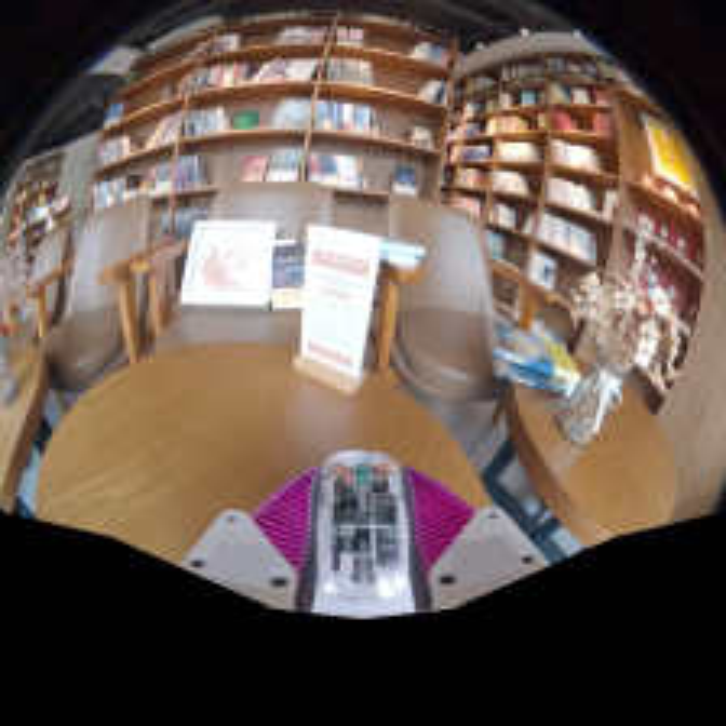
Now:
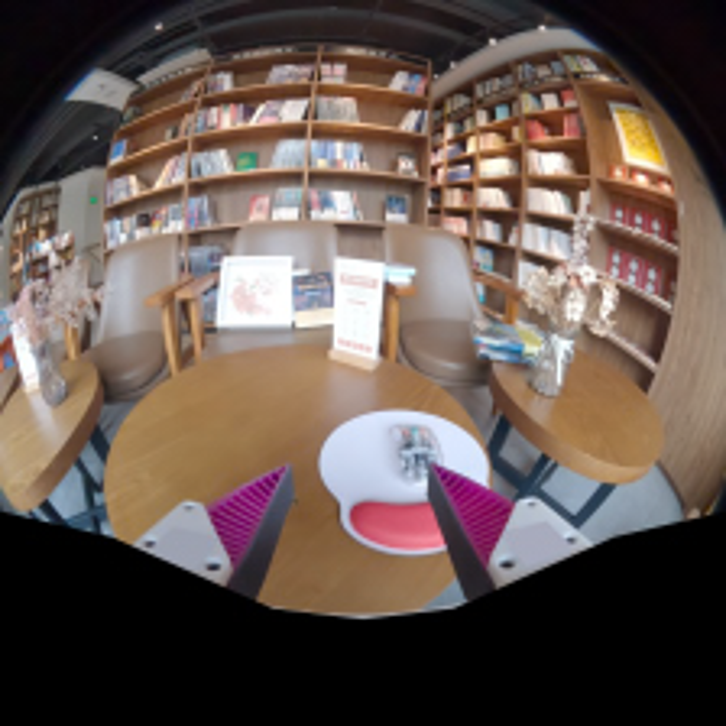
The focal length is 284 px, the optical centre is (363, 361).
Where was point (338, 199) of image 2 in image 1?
[342, 164]
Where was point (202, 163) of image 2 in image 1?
[196, 122]
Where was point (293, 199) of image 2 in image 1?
[291, 161]
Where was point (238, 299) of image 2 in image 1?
[208, 271]
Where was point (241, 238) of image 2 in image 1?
[219, 200]
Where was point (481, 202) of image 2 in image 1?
[497, 185]
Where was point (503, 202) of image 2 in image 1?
[522, 189]
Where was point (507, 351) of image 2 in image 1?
[534, 374]
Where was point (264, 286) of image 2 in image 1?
[239, 257]
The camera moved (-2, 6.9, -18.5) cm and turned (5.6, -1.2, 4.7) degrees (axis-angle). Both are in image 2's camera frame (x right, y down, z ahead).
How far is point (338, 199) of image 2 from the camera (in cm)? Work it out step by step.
In image 1: (342, 164)
Lens distortion: too large to triangulate
Depth ≈ 176.2 cm
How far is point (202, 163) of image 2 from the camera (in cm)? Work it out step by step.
In image 1: (196, 122)
Lens distortion: too large to triangulate
Depth ≈ 135.9 cm
